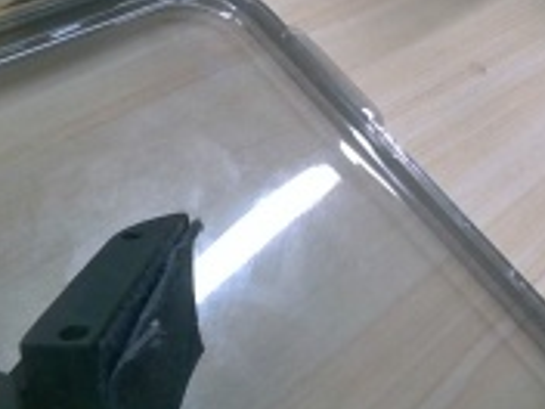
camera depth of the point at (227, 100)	18.9 cm.
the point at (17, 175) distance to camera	16.3 cm.
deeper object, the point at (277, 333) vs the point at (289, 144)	The point at (289, 144).
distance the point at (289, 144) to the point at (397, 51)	5.9 cm.
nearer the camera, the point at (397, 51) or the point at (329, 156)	The point at (329, 156).
